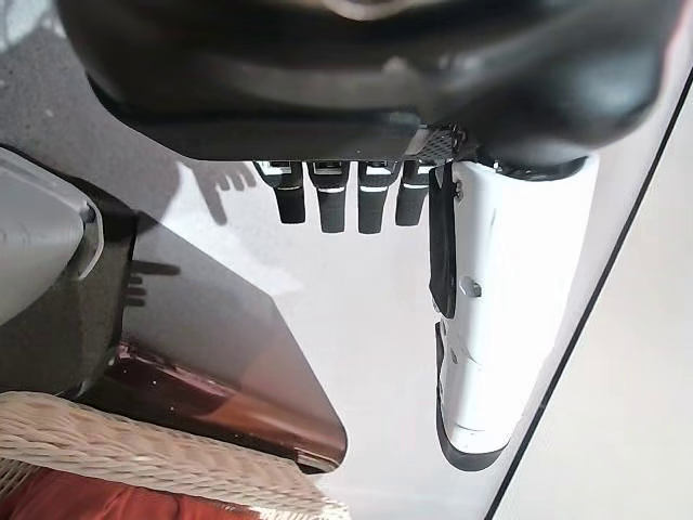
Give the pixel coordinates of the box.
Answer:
(218, 358)

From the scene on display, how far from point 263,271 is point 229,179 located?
0.696 ft

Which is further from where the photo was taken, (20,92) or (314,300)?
(314,300)

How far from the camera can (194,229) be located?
0.653m

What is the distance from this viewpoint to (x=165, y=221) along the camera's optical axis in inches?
24.39

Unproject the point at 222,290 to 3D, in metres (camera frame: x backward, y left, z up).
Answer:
(-0.560, 0.211, -0.059)

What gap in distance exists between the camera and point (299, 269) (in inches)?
32.24

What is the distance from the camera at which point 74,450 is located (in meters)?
0.196

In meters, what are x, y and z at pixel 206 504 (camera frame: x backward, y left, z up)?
(-0.319, 0.135, -0.227)

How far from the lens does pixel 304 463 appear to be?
40.7 centimetres

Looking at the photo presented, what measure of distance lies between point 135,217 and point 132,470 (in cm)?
45.2

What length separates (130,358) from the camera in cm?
26.0

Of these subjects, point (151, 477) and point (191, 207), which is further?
point (191, 207)

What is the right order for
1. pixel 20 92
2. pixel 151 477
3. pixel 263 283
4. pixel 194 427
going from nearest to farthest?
pixel 151 477, pixel 194 427, pixel 20 92, pixel 263 283

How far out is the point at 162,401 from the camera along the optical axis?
28.3 centimetres

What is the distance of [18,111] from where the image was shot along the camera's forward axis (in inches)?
18.53

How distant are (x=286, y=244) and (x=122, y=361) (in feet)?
1.735

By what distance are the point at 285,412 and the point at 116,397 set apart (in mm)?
170
